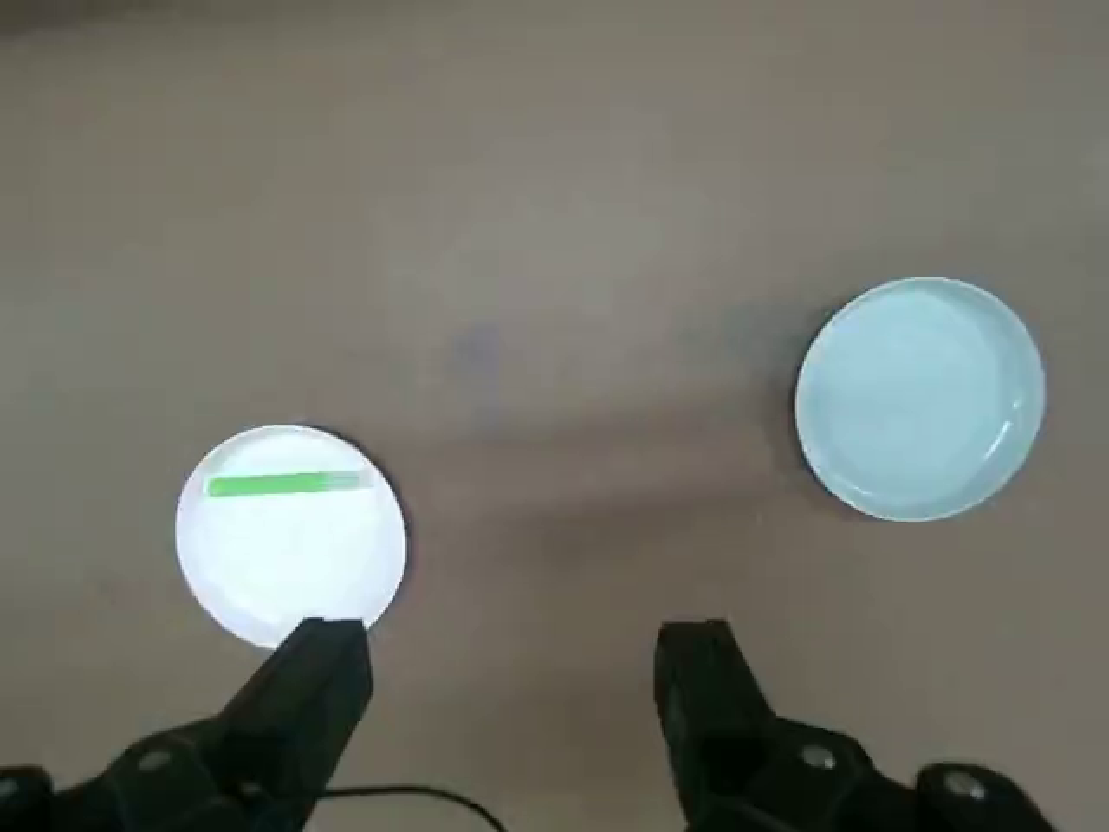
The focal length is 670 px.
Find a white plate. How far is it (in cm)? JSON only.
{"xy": [291, 562], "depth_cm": 53.7}
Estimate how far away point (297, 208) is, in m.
0.512
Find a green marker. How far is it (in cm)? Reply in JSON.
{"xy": [285, 486], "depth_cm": 53.0}
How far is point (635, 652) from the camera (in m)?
0.543
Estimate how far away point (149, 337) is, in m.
0.526
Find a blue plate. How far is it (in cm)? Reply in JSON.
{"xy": [920, 422], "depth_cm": 51.1}
